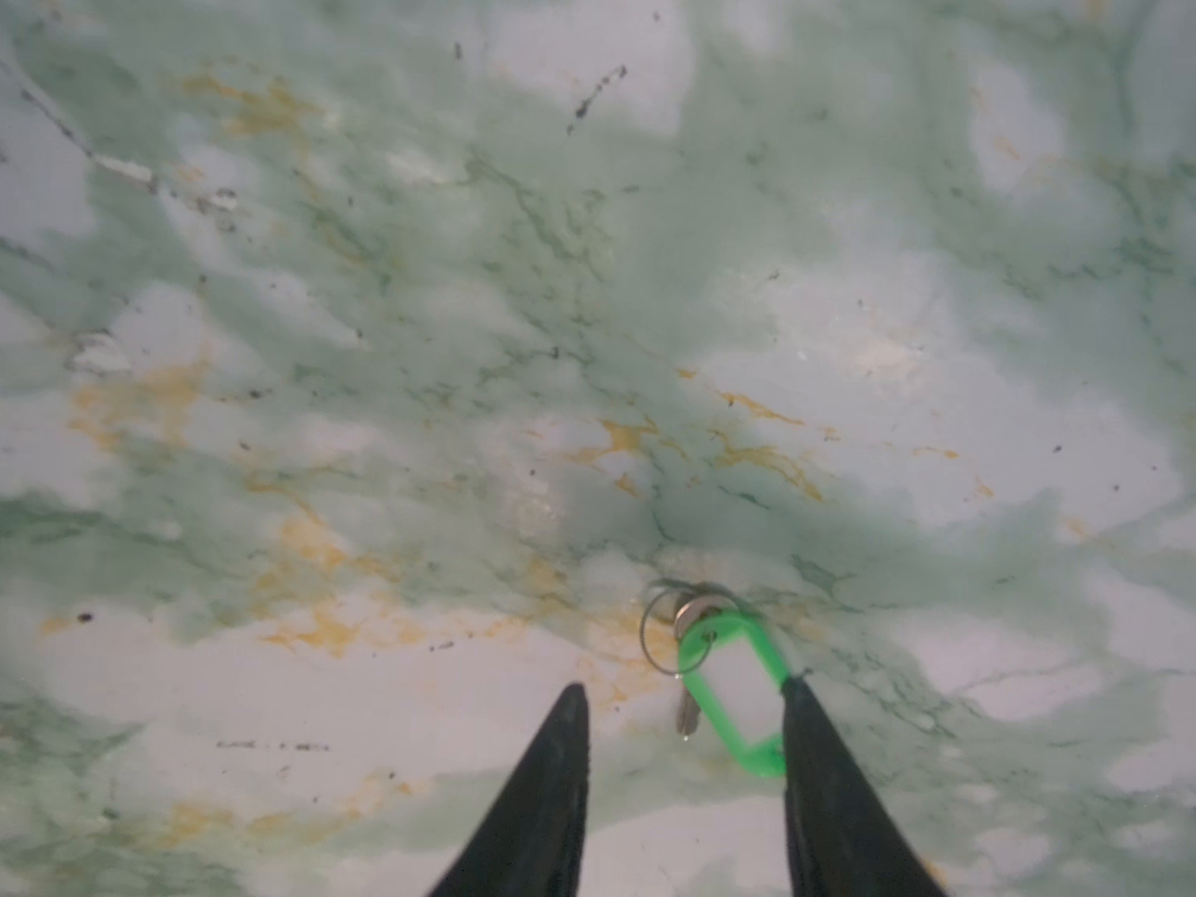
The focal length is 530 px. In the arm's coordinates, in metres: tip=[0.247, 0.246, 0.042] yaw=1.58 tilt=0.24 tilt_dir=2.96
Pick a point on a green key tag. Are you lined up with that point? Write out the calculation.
Green key tag: at (737, 667)
Going straight down, the gripper lands at: (666, 602)
Gap right in the picture ≈ 0.018 m
Gap up in the picture ≈ -0.018 m
Picture right, in the arm's axes = (cos(yaw), sin(yaw)) = (cos(1.58), sin(1.58)) = (-0.009, 1.000)
Picture up, in the arm's axes = (-sin(yaw), cos(yaw)) = (-1.000, -0.009)
Move = gap right × picture right + gap up × picture up = 0.018 × (-0.009, 1.000) + (-0.018) × (-1.000, -0.009) = (0.018, 0.018) m
Target = tip + move = (0.247, 0.246) + (0.018, 0.018) = (0.265, 0.264) m
Distance to move = √(0.018² + 0.018²) = 0.025 m
Lined up (within 0.02 m)? 0.025 ≥ 0.02, so no
